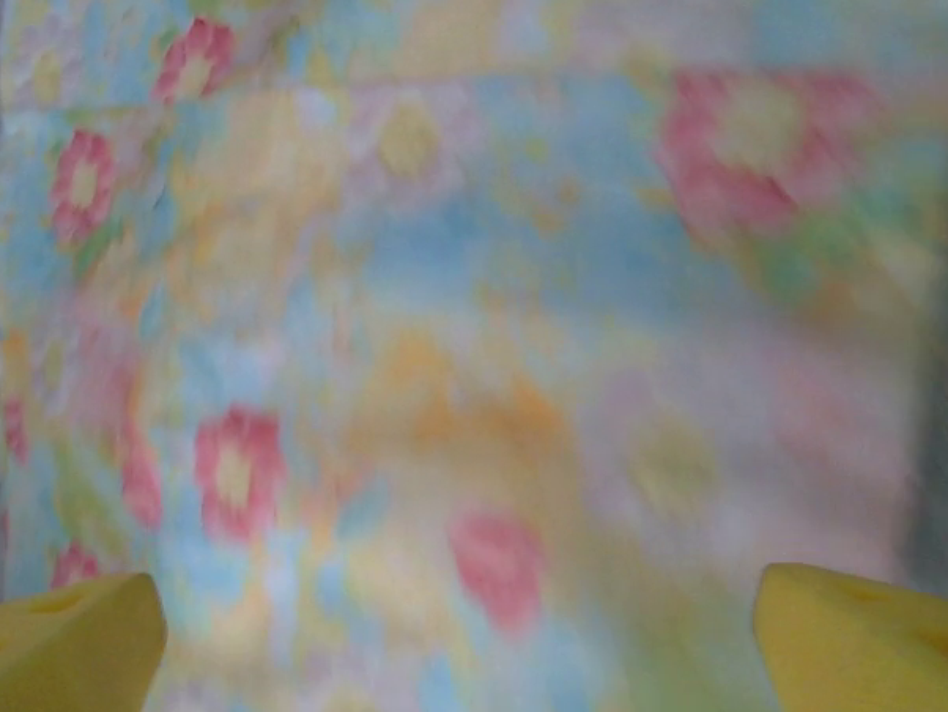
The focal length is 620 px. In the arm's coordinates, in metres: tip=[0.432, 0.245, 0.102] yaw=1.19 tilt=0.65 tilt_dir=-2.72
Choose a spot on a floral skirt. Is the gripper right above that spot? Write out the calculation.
Floral skirt: at (455, 325)
Where the gripper would land: (606, 493)
Offset right in the image: about -0.045 m
Offset up in the image: about 0.047 m
Image right, in the arm's axes = (cos(yaw), sin(yaw)) = (cos(1.19), sin(1.19)) = (0.372, 0.928)
Image up, in the arm's axes = (-sin(yaw), cos(yaw)) = (-0.928, 0.372)
Move = offset right * image right + offset up * image up = -0.045 * (0.372, 0.928) + 0.047 * (-0.928, 0.372) = (-0.060, -0.024) m
Goal = tip + move = (0.432, 0.245) + (-0.060, -0.024) = (0.372, 0.221) m
Length of the move = sqrt((-0.060)^2 + (-0.024)^2) = 0.065 m
Lined up (within 0.02 m)? 0.065 >= 0.02, so no
